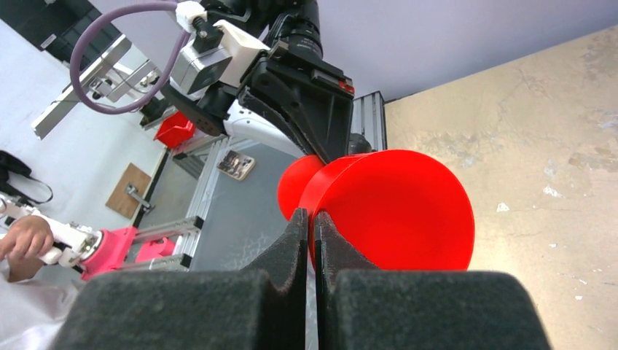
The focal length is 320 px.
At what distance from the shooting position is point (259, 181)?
32.81 inches

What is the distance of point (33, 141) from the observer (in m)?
2.081

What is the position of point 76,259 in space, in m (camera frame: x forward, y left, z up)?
(0.870, 0.662, -0.221)

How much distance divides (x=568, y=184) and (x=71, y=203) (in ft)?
8.980

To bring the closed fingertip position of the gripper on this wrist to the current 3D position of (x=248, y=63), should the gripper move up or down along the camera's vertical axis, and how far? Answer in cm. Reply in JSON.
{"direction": "up", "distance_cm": 12.1}

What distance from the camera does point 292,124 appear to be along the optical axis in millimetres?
297

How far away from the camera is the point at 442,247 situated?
0.160 metres

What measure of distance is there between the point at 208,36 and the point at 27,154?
8.282 feet

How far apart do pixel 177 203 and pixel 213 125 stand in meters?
2.153

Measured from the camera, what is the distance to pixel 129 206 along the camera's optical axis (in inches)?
103.15

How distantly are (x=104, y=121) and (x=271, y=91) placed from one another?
2.862 meters

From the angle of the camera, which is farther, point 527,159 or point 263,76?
point 527,159

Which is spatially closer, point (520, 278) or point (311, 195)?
point (311, 195)

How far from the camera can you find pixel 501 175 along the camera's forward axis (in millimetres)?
529

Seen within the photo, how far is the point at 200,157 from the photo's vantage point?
1333 millimetres

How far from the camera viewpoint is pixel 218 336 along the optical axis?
0.030m

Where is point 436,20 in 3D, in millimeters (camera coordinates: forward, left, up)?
(641, -247, 327)

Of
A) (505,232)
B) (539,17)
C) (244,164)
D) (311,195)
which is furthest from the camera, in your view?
(244,164)

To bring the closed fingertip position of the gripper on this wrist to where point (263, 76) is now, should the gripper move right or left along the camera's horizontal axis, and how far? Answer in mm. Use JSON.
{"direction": "left", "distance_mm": 42}

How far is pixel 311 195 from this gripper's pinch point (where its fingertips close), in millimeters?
11

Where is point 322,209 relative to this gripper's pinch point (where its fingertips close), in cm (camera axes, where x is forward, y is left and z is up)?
(-0.9, -0.5, 0.2)

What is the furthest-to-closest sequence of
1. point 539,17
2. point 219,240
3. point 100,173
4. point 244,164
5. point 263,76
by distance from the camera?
point 100,173
point 244,164
point 219,240
point 539,17
point 263,76

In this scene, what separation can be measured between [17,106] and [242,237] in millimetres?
2272

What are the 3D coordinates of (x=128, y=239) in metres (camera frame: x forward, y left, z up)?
(0.924, 0.548, -0.174)

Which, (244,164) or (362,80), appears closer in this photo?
(362,80)

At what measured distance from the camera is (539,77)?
59.8cm

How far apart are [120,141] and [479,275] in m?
3.131
